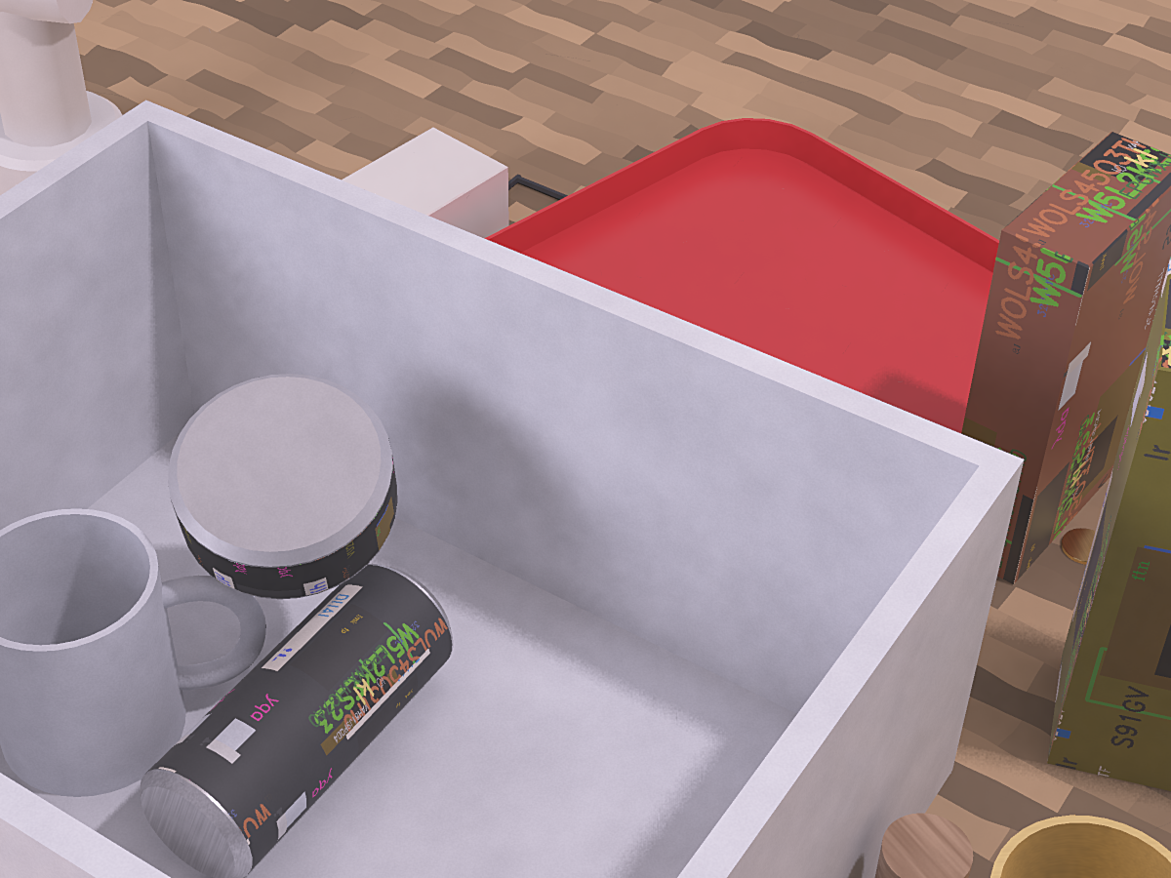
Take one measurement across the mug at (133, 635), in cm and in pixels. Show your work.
Physical span ≈ 10.3 cm
Endpoints: (133, 524), (133, 782)
Span in pixels = 782 - 524 = 258 px
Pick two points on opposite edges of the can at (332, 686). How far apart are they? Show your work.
Physical span ≈ 13.9 cm
Endpoints: (170, 849), (428, 591)
Span in pixels = √((428 - 170)² + (849 - 591)²) = 365 px
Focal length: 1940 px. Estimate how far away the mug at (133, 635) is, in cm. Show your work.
Depth = focal length · physical span / span in pixels = 1940 · 10.3 / 258 = 77.4 cm
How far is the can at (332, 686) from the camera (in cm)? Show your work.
Depth = focal length · physical span / span in pixels = 1940 · 13.9 / 365 = 73.9 cm
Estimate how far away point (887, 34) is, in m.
1.199
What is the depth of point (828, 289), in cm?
100.3
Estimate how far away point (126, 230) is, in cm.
82.4
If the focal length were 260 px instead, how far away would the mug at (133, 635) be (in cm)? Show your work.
Depth = focal length · physical span / span in pixels = 260 · 10.3 / 258 = 10.4 cm
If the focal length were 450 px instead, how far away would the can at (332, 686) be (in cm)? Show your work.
Depth = focal length · physical span / span in pixels = 450 · 13.9 / 365 = 17.1 cm
